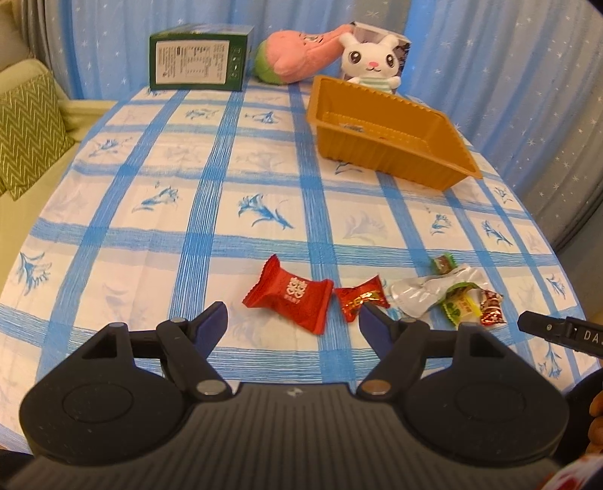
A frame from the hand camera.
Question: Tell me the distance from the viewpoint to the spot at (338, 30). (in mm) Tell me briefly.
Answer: The camera is 500 mm from the spot at (338, 30).

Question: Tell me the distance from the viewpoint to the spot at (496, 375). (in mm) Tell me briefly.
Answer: The camera is 54 mm from the spot at (496, 375).

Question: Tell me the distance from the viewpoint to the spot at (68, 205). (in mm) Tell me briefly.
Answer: The camera is 249 mm from the spot at (68, 205).

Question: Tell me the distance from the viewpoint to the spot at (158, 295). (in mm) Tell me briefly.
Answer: The camera is 213 mm from the spot at (158, 295).

